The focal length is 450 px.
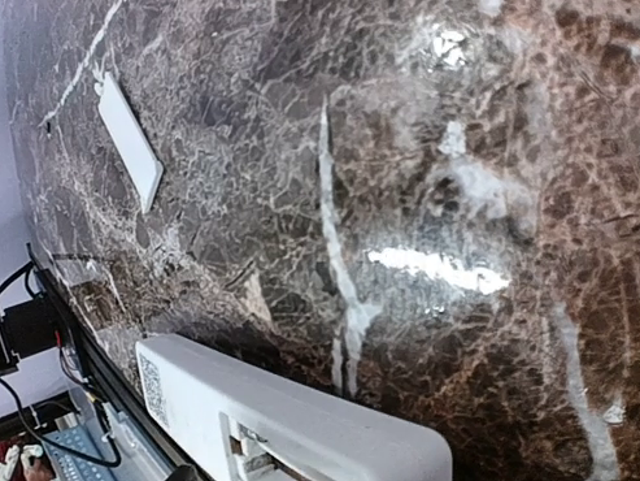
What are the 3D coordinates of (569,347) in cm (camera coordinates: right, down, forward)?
(4.2, 1.7, 6.5)

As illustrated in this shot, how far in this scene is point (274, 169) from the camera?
0.11 metres

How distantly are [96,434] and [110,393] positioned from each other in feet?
0.93

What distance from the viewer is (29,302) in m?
0.43

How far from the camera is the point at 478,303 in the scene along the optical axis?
77mm

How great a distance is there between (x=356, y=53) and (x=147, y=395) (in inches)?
6.14

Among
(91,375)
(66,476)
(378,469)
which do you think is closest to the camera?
(378,469)

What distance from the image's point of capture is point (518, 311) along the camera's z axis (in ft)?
0.23

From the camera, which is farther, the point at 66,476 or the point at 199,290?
the point at 66,476

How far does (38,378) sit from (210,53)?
2.470 ft

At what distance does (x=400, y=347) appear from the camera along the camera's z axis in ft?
0.30

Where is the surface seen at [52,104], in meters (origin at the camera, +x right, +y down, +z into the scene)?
(-0.193, -0.101, 0.274)

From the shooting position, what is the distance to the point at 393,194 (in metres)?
0.09

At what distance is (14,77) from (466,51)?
0.53 meters

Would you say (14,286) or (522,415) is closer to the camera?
(522,415)

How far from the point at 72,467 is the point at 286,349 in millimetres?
675

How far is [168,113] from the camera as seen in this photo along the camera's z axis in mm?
143

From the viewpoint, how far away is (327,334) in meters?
0.11

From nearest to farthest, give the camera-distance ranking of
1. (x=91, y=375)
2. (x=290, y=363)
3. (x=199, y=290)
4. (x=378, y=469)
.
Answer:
(x=378, y=469), (x=290, y=363), (x=199, y=290), (x=91, y=375)

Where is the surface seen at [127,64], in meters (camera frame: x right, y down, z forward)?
(-0.077, -0.072, 0.159)

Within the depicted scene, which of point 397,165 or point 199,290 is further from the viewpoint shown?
point 199,290

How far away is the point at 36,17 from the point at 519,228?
378 mm

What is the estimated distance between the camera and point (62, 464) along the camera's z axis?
568 mm
